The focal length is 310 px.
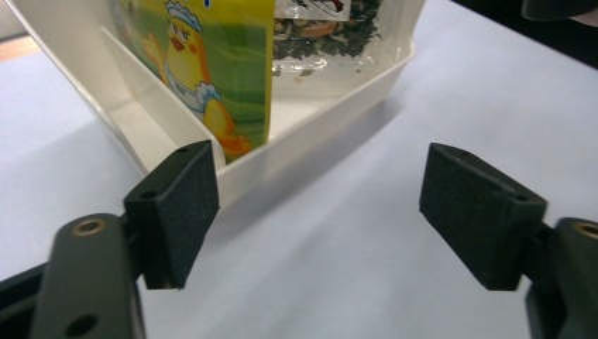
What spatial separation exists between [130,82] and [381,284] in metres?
0.218

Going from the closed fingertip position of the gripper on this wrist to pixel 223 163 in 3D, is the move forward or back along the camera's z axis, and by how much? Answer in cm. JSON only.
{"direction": "forward", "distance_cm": 5.1}

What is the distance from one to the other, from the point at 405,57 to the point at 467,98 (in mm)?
101

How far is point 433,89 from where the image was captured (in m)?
0.300

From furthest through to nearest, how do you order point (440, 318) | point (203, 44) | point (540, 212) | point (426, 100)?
point (426, 100)
point (440, 318)
point (203, 44)
point (540, 212)

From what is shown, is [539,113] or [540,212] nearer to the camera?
[540,212]

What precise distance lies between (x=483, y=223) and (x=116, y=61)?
23.6 cm

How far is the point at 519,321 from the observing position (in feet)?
0.584

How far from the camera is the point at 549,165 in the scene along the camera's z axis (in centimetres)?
25.9

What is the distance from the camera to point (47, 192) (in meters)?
0.188

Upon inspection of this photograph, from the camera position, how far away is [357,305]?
17.1 centimetres

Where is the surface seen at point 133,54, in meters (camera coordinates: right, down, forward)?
(-0.105, -0.073, 0.192)

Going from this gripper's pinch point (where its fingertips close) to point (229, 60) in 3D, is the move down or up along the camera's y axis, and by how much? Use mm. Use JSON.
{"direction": "up", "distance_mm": 47}

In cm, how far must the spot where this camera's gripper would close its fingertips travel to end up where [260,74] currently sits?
5.3

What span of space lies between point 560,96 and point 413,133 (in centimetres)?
19.7

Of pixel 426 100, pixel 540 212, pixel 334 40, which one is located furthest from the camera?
pixel 426 100

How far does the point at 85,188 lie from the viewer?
0.193 metres

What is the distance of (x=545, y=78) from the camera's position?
0.341 metres

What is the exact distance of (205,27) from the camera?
0.124 m

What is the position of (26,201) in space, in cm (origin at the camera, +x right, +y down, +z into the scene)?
(-16.5, 1.9, 18.3)

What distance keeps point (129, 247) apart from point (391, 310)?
0.150 m

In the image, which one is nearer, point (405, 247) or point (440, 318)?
point (440, 318)

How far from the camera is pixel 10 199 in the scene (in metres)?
0.183

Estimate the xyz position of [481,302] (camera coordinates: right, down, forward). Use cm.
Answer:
(10.9, 8.0, 18.1)

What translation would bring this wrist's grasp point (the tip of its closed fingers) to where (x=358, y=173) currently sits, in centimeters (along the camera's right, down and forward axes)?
(3.5, 0.1, 11.6)

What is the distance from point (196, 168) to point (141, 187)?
18 millimetres

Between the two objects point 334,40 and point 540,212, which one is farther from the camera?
point 334,40
